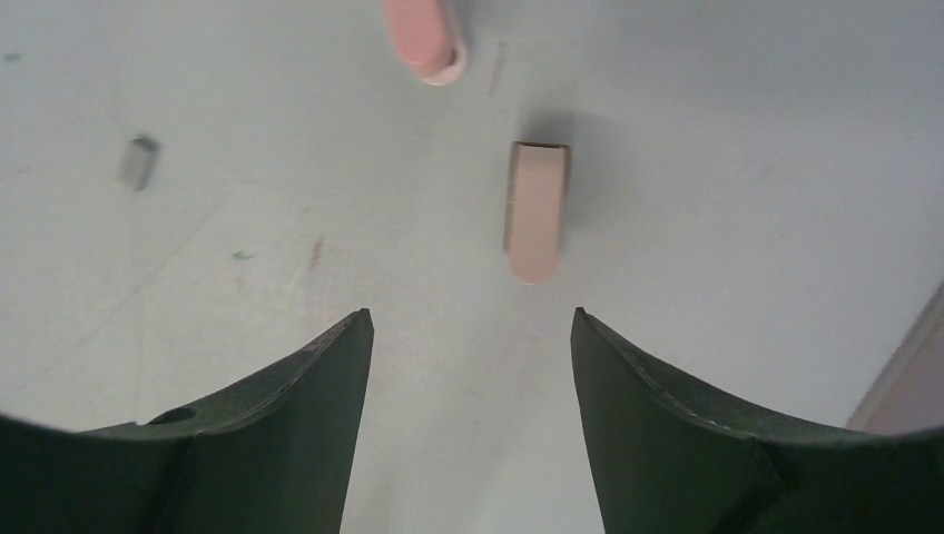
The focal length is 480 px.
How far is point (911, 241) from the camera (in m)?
0.235
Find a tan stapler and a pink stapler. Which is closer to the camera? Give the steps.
Tan stapler: at (537, 209), depth ~ 21.4 cm
Pink stapler: at (421, 33), depth ~ 19.0 cm
Depths: 19.0 < 21.4
Answer: pink stapler
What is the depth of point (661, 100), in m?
0.228
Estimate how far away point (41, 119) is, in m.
0.267
